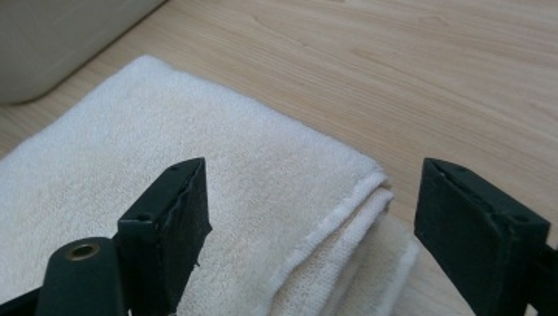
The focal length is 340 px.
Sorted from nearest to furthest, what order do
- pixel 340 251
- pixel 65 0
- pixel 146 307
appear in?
pixel 146 307
pixel 340 251
pixel 65 0

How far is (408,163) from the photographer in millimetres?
184

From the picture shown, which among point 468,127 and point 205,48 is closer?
point 468,127

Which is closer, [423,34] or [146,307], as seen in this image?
[146,307]

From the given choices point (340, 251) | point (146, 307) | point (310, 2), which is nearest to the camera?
point (146, 307)

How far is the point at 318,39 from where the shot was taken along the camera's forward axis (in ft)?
0.828

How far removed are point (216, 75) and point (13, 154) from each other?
13.2 cm

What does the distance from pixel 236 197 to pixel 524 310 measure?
0.092 metres

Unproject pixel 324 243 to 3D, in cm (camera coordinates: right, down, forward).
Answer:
(1.6, 2.9, 11.5)

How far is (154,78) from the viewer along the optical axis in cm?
16.0

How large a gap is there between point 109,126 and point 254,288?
3.68 inches

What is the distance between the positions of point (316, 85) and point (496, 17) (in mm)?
147

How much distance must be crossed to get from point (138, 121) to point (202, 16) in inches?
6.95

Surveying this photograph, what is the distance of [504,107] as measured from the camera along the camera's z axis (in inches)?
7.76

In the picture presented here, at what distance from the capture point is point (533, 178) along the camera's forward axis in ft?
0.557

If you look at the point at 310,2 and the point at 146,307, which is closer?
the point at 146,307

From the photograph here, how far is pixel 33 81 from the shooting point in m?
0.236

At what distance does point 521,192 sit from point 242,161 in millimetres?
141

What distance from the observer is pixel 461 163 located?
0.589 feet

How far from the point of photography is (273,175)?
0.128 m

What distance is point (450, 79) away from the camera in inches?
8.45

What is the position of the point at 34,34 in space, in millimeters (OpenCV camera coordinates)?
(-160, -81, 221)

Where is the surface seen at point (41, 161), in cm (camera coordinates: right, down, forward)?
(-9.9, 0.2, 14.1)
